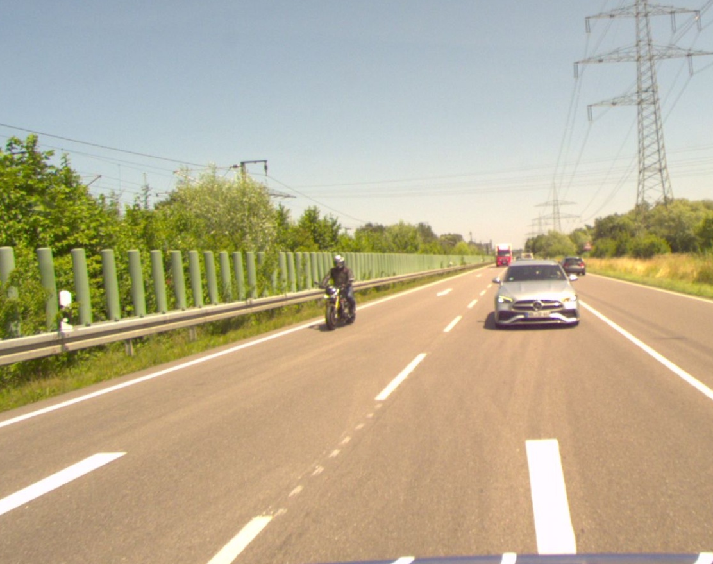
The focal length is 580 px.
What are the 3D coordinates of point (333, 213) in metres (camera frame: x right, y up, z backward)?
(-0.72, 3.49, -30.85)

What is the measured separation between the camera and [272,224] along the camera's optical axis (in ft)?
79.6

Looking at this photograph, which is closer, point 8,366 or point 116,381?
point 8,366

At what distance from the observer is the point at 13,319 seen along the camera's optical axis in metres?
8.98

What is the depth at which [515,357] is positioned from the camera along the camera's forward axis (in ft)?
30.9

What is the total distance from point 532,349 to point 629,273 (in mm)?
29633

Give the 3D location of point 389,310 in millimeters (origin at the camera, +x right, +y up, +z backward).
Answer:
(1325, -941, -19698)

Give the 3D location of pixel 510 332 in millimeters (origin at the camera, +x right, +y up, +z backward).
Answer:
(3449, -1116, -12403)

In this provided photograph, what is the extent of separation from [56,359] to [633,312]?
1266 cm

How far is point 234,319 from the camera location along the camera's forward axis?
14598 mm

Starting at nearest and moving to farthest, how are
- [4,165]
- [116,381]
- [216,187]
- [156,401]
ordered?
1. [156,401]
2. [116,381]
3. [4,165]
4. [216,187]

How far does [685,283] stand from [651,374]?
1922 centimetres

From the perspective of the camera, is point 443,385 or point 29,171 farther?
point 29,171

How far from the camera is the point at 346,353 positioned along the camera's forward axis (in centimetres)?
1117

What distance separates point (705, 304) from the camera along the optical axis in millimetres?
15672

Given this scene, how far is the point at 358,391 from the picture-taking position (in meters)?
7.92

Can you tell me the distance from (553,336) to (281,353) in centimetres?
528

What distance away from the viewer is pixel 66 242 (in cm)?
1297

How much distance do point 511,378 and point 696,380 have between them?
8.00ft

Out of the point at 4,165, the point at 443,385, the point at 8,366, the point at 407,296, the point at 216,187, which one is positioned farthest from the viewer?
the point at 407,296

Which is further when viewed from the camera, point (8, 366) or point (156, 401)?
point (8, 366)

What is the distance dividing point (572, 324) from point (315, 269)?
10.5 meters

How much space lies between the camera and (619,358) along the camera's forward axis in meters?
8.42
